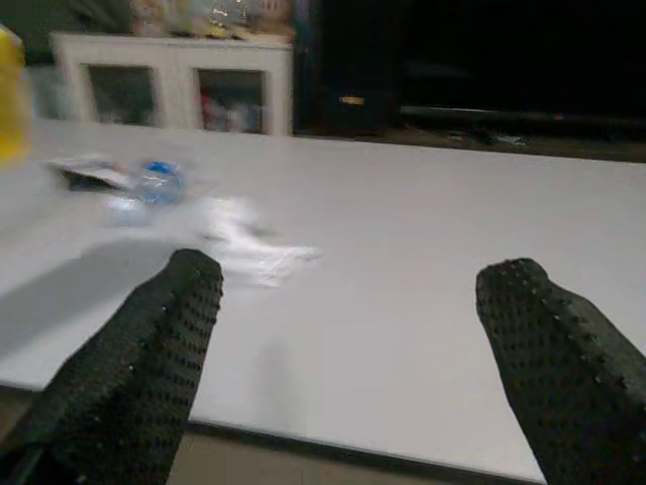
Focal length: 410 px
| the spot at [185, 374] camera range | 7.7 cm |
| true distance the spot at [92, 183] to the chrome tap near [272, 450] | not in this picture |
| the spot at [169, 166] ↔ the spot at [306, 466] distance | 38.7 cm |
